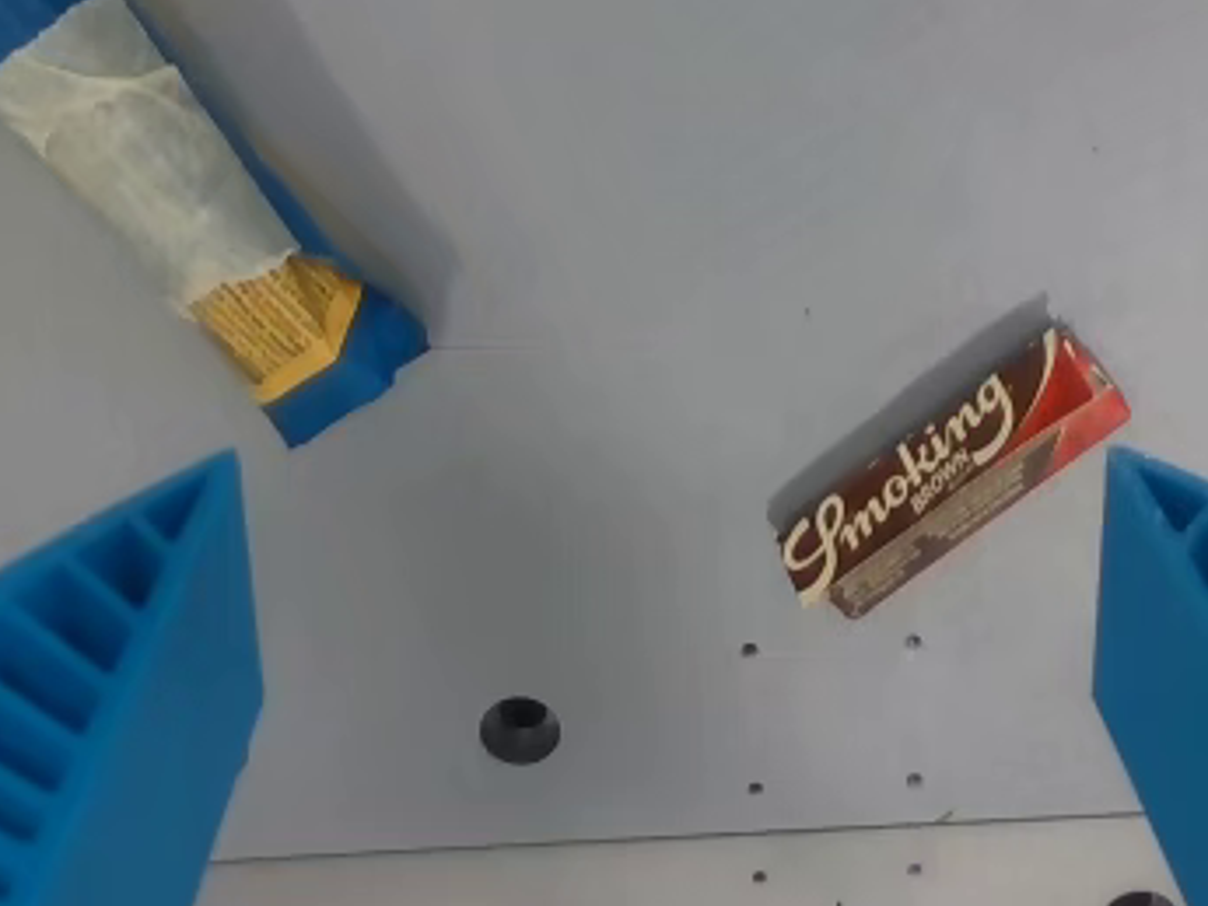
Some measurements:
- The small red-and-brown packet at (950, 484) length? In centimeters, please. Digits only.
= 8
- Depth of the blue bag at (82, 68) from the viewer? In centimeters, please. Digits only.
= 38
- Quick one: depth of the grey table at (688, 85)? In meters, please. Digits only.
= 0.41
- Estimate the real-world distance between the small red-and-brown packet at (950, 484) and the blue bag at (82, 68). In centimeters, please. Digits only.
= 18
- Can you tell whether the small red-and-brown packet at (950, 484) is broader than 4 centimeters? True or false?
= False
